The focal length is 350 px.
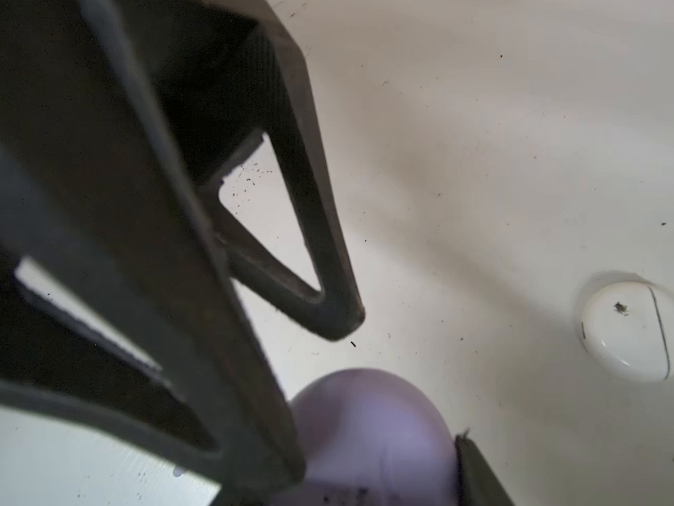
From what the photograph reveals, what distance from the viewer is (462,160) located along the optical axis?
0.818 ft

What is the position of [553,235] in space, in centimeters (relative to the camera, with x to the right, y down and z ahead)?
(13.9, -1.0, 21.5)

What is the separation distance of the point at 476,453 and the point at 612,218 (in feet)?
0.66

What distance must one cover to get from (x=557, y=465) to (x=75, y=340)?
8.53 inches

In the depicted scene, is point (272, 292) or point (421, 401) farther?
point (272, 292)

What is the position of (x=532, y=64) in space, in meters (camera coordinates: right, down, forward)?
(0.151, -0.135, 0.263)

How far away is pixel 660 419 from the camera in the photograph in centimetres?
17.1

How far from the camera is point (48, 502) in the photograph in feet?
0.78

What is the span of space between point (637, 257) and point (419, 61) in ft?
0.68

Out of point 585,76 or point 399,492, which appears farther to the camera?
point 585,76

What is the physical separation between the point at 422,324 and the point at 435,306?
0.045ft

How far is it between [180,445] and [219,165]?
0.07 metres

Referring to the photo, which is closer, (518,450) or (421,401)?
(421,401)

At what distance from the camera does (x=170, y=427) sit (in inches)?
2.58

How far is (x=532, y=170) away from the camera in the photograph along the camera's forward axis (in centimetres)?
23.4

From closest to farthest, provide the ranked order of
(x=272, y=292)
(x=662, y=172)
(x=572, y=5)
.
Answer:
(x=272, y=292), (x=662, y=172), (x=572, y=5)

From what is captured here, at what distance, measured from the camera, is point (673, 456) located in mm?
164

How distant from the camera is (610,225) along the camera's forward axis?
20.9 centimetres

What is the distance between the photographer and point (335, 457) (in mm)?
79

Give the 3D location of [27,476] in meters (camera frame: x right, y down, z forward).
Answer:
(-0.209, 0.142, 0.247)

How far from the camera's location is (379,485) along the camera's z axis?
7.8cm

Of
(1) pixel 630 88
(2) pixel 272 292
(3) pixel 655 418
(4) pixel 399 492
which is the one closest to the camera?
(4) pixel 399 492
